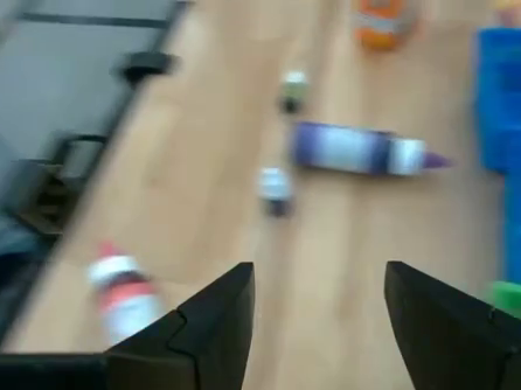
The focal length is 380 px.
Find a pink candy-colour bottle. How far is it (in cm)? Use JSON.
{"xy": [129, 298], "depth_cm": 23.3}
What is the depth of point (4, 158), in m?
0.612
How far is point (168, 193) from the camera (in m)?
0.311
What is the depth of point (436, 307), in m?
0.076
